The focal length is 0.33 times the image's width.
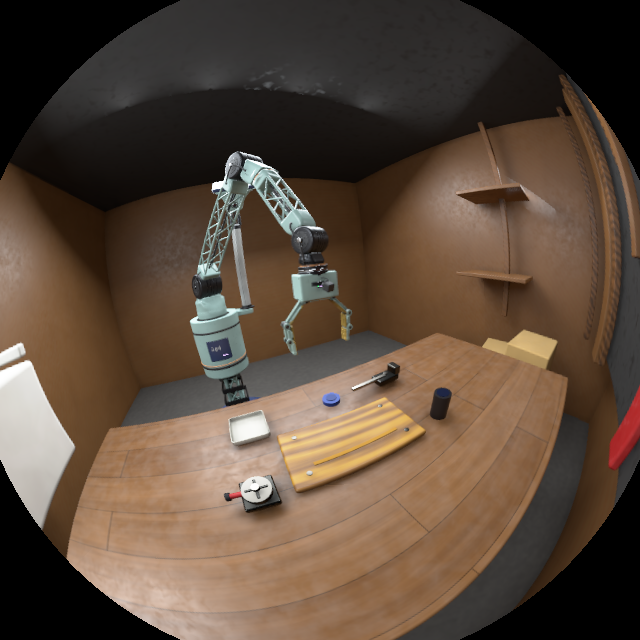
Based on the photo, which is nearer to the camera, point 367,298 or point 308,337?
point 308,337

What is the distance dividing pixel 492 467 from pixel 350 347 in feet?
8.521

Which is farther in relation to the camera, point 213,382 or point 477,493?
point 213,382

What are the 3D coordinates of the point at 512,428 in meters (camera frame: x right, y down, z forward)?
(0.601, 0.338, 0.395)

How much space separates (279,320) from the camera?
2.796 meters

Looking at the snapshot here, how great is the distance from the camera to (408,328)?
2.633m

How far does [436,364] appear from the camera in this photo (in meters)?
0.867

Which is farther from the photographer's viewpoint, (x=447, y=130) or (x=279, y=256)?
(x=279, y=256)

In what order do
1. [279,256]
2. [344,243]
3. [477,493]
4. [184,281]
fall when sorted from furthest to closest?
[344,243] → [279,256] → [184,281] → [477,493]

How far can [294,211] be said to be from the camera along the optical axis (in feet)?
1.812

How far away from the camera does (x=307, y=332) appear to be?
3012 millimetres

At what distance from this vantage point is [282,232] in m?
2.553

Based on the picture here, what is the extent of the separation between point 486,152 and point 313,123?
1.560 meters

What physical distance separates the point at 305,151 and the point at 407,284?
198.2cm

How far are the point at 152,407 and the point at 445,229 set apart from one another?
374.2 cm

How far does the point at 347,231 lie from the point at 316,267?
2.678 m

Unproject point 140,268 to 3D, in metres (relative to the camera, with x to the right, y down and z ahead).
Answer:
(-2.193, -0.629, 1.855)

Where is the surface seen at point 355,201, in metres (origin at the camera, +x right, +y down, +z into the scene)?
(0.553, -1.846, 2.888)

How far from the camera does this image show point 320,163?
204.3 cm

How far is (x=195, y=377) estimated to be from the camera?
7.877 feet

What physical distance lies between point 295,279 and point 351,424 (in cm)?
47.1

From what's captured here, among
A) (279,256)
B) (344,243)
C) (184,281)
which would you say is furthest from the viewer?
(344,243)

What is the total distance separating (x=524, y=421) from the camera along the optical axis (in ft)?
1.289
